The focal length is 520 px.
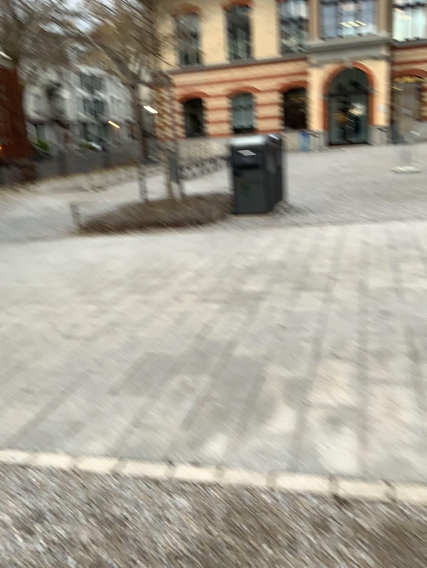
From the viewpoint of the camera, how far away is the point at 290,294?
4.63 meters

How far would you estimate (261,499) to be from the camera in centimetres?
219

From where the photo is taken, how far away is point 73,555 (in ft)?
6.45

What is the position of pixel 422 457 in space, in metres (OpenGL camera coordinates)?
(0.92, -0.77, -2.29)

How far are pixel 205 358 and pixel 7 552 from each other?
6.07 ft

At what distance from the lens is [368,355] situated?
338 centimetres

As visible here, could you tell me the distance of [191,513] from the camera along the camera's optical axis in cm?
212

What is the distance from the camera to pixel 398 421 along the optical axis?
2.59 meters

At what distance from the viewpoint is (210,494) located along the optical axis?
2227 mm

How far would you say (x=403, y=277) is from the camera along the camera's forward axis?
4649 millimetres

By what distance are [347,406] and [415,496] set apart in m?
0.74

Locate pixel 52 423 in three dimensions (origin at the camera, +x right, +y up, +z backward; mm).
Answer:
(-904, -784, -2920)

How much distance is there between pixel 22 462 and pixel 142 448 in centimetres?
59

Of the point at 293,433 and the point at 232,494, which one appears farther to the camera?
the point at 293,433

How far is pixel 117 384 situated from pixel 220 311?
4.57 ft

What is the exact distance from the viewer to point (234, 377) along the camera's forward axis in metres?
3.27

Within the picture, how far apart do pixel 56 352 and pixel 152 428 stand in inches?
61.1

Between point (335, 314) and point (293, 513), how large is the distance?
7.35 feet

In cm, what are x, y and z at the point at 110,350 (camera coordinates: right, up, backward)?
(-79, -51, -399)
